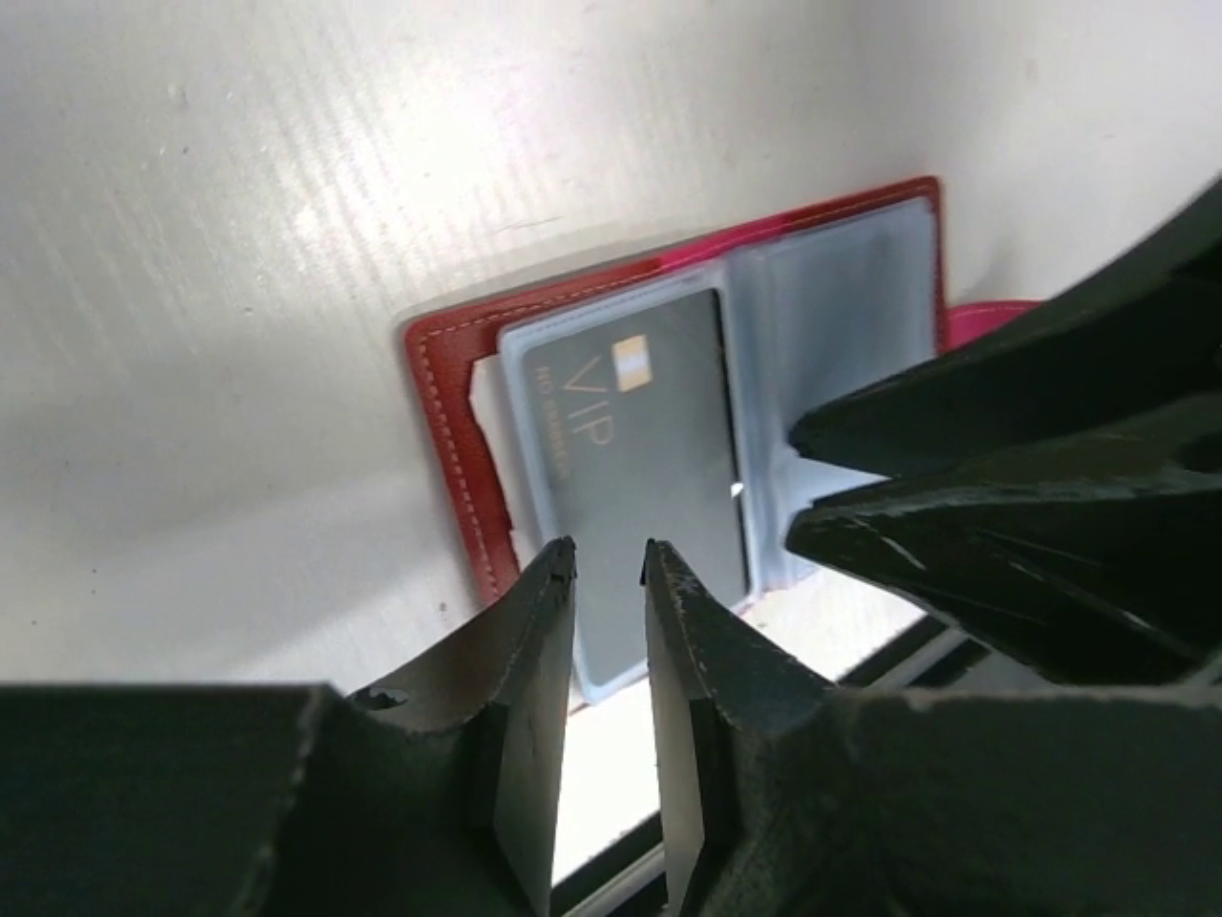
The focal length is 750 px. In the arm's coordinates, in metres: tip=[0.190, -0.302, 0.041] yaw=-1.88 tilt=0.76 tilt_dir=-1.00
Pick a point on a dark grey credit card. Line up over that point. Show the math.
Dark grey credit card: pixel (631, 425)
Spot straight below the gripper: (549, 516)
Offset right in the image: about 0.021 m
Offset up in the image: about 0.019 m
Image right, in the arm's axes = (cos(yaw), sin(yaw)) = (cos(-1.88), sin(-1.88)) = (-0.304, -0.953)
Image up, in the arm's axes = (-sin(yaw), cos(yaw)) = (0.953, -0.304)
Move = offset right * image right + offset up * image up = 0.021 * (-0.304, -0.953) + 0.019 * (0.953, -0.304) = (0.012, -0.026) m
New position = tip + move = (0.190, -0.302) + (0.012, -0.026) = (0.202, -0.328) m
Length of the move = sqrt(0.012^2 + (-0.026)^2) = 0.029 m
Already lined up (within 0.02 m)? 0.029 >= 0.02, so no
